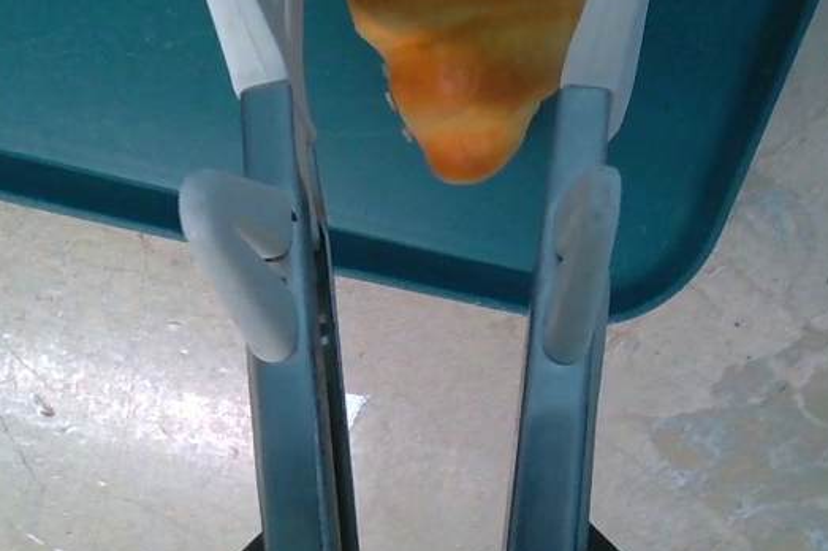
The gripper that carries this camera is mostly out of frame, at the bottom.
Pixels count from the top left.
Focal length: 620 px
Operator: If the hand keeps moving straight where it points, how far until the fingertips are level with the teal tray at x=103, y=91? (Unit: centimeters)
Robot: The forward offset of the teal tray at x=103, y=91 from the gripper's fingertips along the gripper's axis is 10.4 cm.
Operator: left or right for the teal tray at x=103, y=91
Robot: With the gripper as reference, the teal tray at x=103, y=91 sits to the left.
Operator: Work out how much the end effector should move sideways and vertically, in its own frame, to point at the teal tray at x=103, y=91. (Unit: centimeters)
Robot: The in-plane displacement from the gripper axis to the teal tray at x=103, y=91 amounts to 8.6 cm left and 5.6 cm up.
